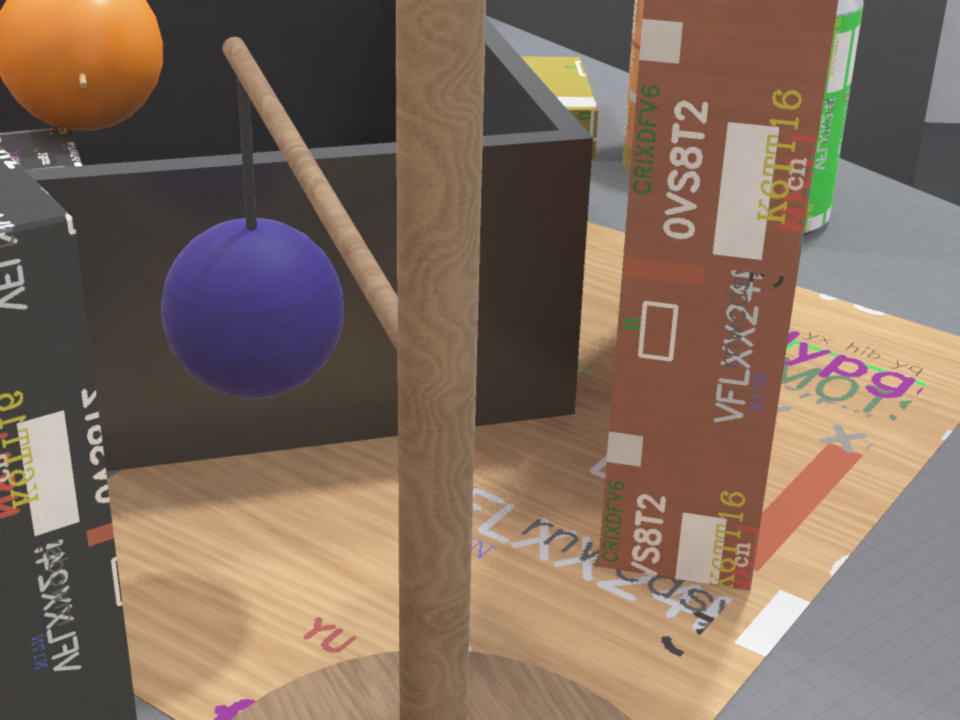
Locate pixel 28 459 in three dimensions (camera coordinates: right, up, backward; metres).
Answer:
(-0.083, -0.018, -0.266)

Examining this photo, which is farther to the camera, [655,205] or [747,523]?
[747,523]

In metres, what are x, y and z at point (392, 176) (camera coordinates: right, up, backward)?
(-0.031, 0.066, -0.520)

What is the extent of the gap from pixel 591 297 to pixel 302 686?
0.30 meters

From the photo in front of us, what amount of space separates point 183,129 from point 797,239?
0.45 meters

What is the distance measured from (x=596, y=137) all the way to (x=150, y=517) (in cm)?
40.1

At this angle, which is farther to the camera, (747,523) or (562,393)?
(562,393)

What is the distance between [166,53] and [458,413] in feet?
1.69

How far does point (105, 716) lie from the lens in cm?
30.4

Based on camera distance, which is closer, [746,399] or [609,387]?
[746,399]

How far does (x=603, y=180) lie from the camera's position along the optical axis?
0.81m

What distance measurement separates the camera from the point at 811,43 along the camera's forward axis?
15.81 inches

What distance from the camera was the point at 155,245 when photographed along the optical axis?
20.07 inches

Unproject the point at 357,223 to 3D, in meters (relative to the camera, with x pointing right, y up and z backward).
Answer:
(-0.044, 0.049, -0.526)

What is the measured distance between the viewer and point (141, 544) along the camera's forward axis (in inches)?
20.13

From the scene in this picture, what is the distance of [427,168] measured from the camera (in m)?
0.28

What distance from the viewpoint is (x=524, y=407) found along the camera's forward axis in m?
0.58

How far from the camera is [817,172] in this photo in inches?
28.68

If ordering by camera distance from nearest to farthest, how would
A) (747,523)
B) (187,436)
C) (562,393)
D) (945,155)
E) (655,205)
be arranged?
(655,205), (747,523), (187,436), (562,393), (945,155)

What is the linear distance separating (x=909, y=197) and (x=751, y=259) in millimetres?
397

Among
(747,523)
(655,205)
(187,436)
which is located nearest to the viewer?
(655,205)

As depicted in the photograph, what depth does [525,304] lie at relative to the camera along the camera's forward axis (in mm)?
561

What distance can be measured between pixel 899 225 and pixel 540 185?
0.30 metres
